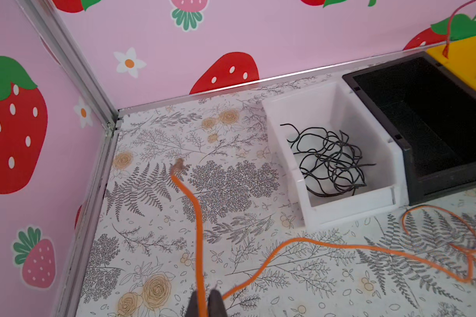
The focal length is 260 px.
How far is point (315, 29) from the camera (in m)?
0.50
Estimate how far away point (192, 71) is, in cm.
55.8
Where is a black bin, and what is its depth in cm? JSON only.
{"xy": [452, 132], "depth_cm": 35.0}
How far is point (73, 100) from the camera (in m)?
0.52
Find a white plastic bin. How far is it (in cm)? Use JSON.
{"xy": [328, 106], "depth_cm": 40.3}
